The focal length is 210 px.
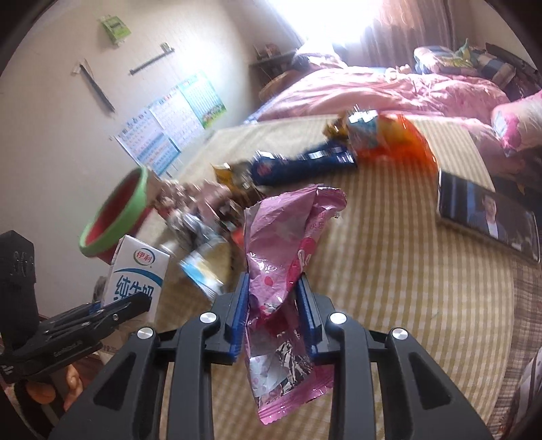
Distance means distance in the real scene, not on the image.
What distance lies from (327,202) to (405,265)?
91 mm

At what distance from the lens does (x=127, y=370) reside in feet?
0.154

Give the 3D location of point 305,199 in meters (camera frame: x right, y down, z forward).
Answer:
(0.022, -0.019, 0.135)

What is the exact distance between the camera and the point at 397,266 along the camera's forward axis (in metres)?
0.151

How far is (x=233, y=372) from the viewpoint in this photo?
14.8 cm

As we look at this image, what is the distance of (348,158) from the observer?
22.8 cm

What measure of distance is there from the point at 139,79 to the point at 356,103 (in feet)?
5.611

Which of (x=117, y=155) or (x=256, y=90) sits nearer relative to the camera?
(x=117, y=155)

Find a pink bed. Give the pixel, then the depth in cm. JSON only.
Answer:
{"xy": [373, 91], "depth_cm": 70.8}

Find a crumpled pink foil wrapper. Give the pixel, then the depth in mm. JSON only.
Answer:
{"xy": [288, 237], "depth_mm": 125}

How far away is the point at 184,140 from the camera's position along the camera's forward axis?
173.9 cm

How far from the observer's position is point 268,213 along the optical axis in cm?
13.3

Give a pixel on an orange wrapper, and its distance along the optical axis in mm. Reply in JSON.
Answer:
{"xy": [390, 139], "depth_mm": 189}

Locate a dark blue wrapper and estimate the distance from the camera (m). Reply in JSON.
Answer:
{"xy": [305, 162], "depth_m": 0.223}

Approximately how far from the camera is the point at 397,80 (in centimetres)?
81.4

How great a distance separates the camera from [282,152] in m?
0.307

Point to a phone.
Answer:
(488, 217)

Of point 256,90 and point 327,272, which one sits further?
point 256,90

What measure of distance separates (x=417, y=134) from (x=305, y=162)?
0.496ft

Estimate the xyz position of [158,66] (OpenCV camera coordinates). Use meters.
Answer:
(-1.025, -1.463, 1.237)

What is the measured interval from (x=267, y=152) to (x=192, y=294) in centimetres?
23.9

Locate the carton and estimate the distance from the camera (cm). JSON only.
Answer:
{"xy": [139, 271], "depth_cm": 16.1}
